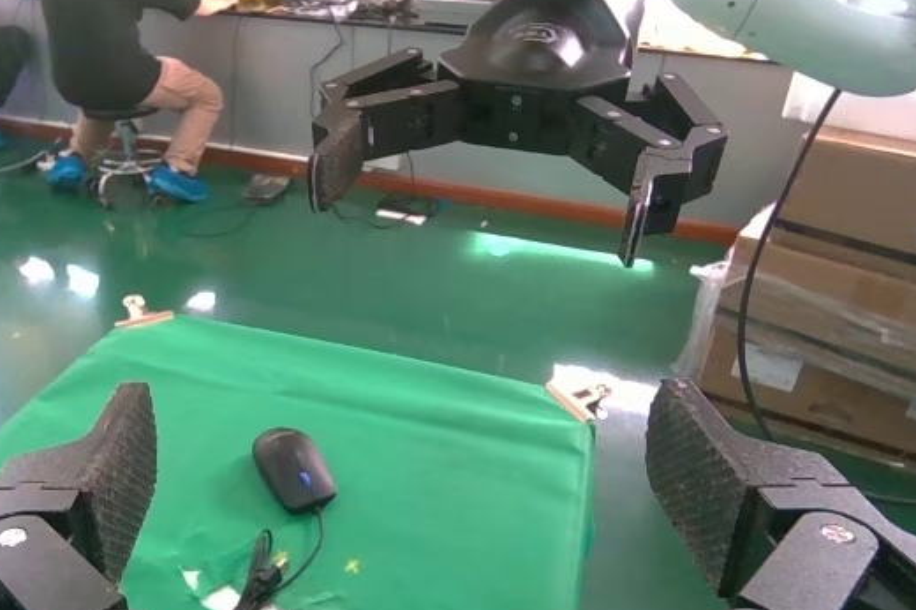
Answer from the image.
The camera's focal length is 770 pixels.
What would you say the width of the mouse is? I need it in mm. 57
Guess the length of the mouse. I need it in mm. 87
